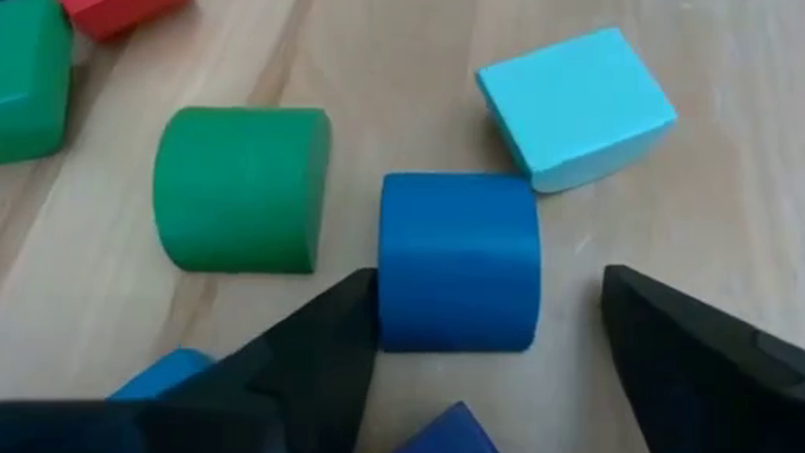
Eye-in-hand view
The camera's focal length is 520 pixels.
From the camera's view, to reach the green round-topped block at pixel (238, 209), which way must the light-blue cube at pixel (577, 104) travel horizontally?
left
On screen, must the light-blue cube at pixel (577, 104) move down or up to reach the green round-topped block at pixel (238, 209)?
down
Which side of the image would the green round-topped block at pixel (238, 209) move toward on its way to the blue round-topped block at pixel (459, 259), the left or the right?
right
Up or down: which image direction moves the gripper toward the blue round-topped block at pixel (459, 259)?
up
